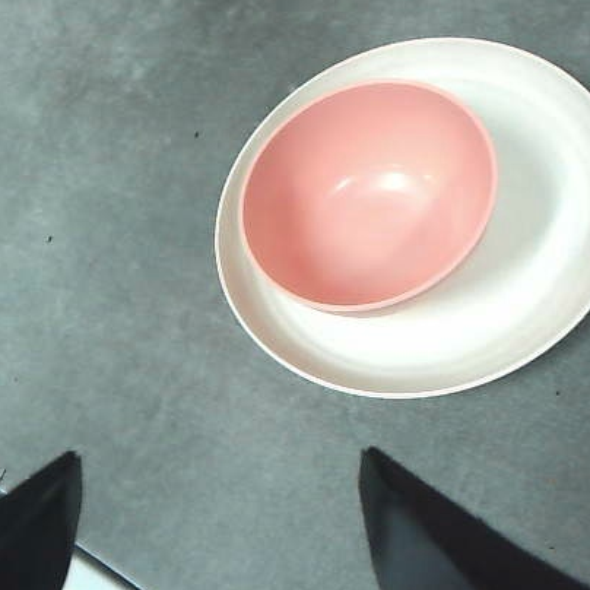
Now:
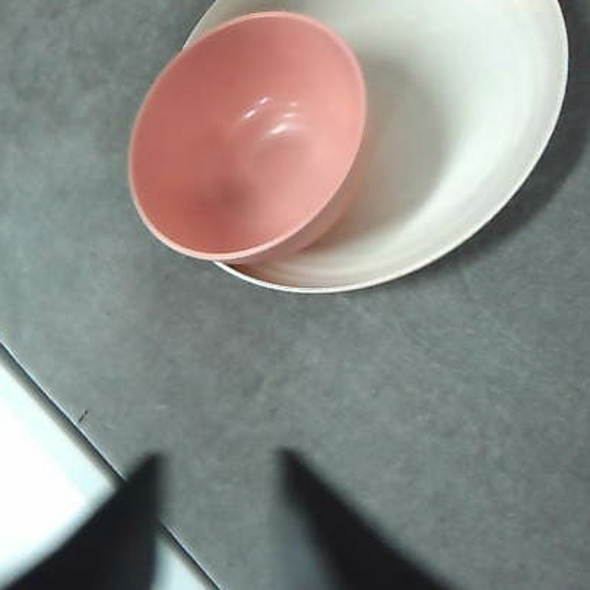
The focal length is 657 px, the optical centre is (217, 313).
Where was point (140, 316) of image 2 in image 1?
[46, 374]
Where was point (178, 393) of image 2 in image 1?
[88, 432]
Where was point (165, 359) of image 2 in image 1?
[73, 406]
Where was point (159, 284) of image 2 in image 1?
[60, 343]
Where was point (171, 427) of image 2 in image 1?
[86, 463]
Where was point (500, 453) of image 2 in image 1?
[358, 410]
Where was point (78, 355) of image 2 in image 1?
out of view
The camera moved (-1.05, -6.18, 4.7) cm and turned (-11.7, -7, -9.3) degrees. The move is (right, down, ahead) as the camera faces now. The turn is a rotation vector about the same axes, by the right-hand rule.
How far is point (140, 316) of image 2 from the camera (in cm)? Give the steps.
Match in image 1: (46, 374)
Lens distortion: small
Corrected for the turn = (46, 374) rotated by (11.7, 7, 9.3) degrees = (132, 218)
Parallax in y = 218 - 316 = -98 px
Pixels from centre = 218 - 313 = -95 px
Depth = (focal length × move down - pixels from centre × move ahead) / parallax = (657 × (-6.18) - (-95) × 4.7) / (-98) = (-4060.26 - (-446.5)) / (-98) = -3613.76 / (-98) = 36.9 cm
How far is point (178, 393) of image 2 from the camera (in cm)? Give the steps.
Match in image 1: (88, 432)
Lens distortion: small
Corrected for the turn = (88, 432) rotated by (11.7, 7, 9.3) degrees = (165, 281)
Parallax in y = 281 - 393 = -112 px
Pixels from centre = 281 - 313 = -32 px
Depth = (focal length × move down - pixels from centre × move ahead) / parallax = (657 × (-6.18) - (-32) × 4.7) / (-112) = (-4060.26 - (-150.4)) / (-112) = -3909.86 / (-112) = 34.9 cm
